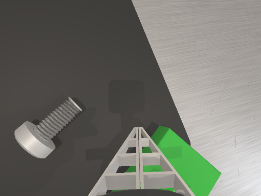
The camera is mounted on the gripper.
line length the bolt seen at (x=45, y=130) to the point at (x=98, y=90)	0.072m
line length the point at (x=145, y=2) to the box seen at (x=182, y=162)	0.201m
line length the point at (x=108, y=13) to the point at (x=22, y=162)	0.191m
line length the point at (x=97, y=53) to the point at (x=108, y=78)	0.032m
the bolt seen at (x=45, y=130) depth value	0.176m
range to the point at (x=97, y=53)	0.219m
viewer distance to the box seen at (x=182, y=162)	0.210m
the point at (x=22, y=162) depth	0.195m
